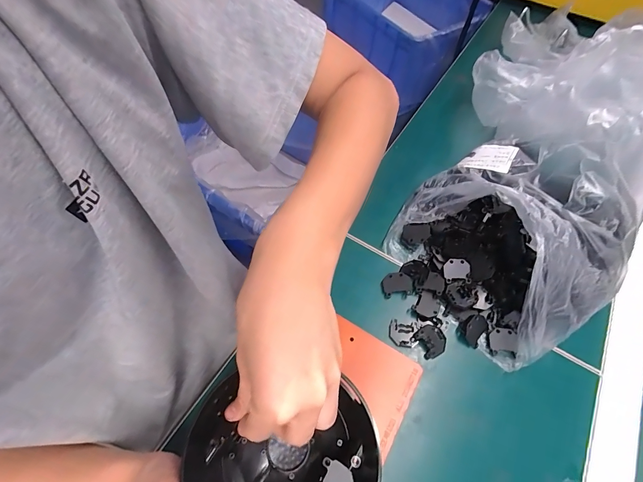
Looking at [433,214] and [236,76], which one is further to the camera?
[433,214]

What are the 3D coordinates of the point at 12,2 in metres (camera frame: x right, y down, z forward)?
(-0.142, -0.110, 0.145)

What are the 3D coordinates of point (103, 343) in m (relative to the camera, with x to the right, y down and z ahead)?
(-0.193, 0.090, 0.278)

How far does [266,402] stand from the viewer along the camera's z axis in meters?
0.18

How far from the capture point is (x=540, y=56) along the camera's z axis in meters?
0.56

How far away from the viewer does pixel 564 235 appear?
0.33 meters

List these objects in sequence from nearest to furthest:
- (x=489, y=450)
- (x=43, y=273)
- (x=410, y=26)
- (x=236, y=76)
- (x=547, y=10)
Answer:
1. (x=43, y=273)
2. (x=236, y=76)
3. (x=489, y=450)
4. (x=547, y=10)
5. (x=410, y=26)

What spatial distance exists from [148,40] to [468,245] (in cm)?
36.7

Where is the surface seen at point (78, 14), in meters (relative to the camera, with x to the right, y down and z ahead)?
(-0.122, -0.114, 0.158)

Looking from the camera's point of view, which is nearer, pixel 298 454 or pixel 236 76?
pixel 236 76

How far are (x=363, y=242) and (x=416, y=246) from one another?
0.226ft

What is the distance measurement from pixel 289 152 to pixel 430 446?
2.893 ft

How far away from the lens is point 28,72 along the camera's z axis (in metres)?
0.15

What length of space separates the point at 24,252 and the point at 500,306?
42.7cm

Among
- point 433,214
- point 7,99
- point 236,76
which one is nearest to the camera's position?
point 7,99

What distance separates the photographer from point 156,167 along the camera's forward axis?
0.23m

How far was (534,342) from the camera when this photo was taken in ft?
1.06

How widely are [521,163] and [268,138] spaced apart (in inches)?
13.23

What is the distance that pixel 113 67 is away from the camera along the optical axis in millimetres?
182

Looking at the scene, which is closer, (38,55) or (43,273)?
(38,55)

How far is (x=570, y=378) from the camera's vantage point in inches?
13.41

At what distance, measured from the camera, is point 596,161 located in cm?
36.8

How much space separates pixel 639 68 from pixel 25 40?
26.01 inches
